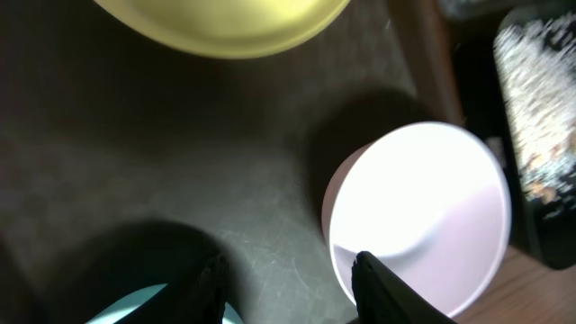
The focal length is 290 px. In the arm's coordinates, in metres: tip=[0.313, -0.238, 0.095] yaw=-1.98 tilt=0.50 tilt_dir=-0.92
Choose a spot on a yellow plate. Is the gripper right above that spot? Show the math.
Yellow plate: at (217, 28)
Where the gripper would land: (250, 209)
Offset right in the picture ≈ -0.021 m
Offset up in the picture ≈ 0.112 m
Picture right, in the arm's axes = (cos(yaw), sin(yaw)) = (cos(-1.98), sin(-1.98)) = (-0.398, -0.917)
Picture up, in the arm's axes = (-sin(yaw), cos(yaw)) = (0.917, -0.398)
Move = offset right * picture right + offset up * picture up = -0.021 * (-0.398, -0.917) + 0.112 * (0.917, -0.398) = (0.111, -0.025) m
Goal = tip + move = (0.313, -0.238) + (0.111, -0.025) = (0.424, -0.263) m
Distance to move = sqrt(0.111^2 + (-0.025)^2) = 0.114 m
Lined up (within 0.02 m)? 0.114 >= 0.02, so no
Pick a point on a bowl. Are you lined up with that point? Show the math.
Bowl: at (417, 203)
Where the gripper would land: (250, 209)
Offset right in the picture ≈ 0.120 m
Offset up in the picture ≈ 0.001 m
Picture right, in the arm's axes = (cos(yaw), sin(yaw)) = (cos(-1.98), sin(-1.98)) = (-0.398, -0.917)
Picture up, in the arm's axes = (-sin(yaw), cos(yaw)) = (0.917, -0.398)
Move = offset right * picture right + offset up * picture up = 0.120 * (-0.398, -0.917) + 0.001 * (0.917, -0.398) = (-0.047, -0.110) m
Goal = tip + move = (0.313, -0.238) + (-0.047, -0.110) = (0.266, -0.348) m
Distance to move = sqrt((-0.047)^2 + (-0.110)^2) = 0.120 m
Lined up (within 0.02 m)? 0.120 >= 0.02, so no
